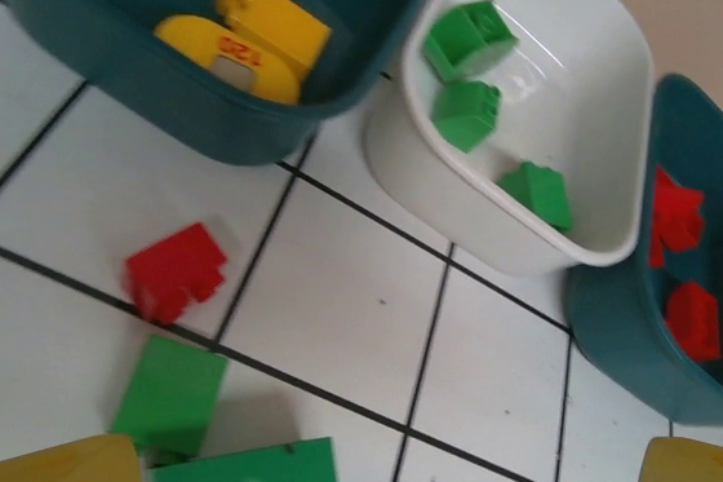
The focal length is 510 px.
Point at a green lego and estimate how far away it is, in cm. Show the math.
Pixel: (168, 405)
Opposite edges: (150, 450), (190, 346)
Span in pixels = √((190 − 150)² + (450 − 346)²) = 111 px
True span ≈ 3.9 cm
Distance from the camera = focal length × true span / span in pixels = 510 × 3.9 / 111 = 17.9 cm
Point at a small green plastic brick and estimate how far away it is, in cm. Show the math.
Pixel: (469, 40)
Opposite edges: (431, 65), (501, 18)
Span in pixels = √((501 − 431)² + (65 − 18)²) = 84 px
True span ≈ 5.5 cm
Distance from the camera = focal length × true span / span in pixels = 510 × 5.5 / 84 = 33.4 cm
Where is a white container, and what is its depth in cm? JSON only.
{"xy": [575, 82], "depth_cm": 41.0}
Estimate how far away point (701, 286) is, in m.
0.413
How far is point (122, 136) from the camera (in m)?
0.225
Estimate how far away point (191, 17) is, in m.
0.221
